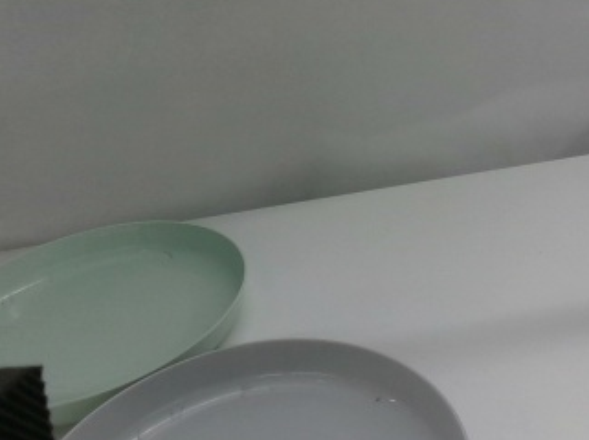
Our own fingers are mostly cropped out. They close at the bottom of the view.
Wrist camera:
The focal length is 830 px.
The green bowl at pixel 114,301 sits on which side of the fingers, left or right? left
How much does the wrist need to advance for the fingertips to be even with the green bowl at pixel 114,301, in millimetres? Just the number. 365
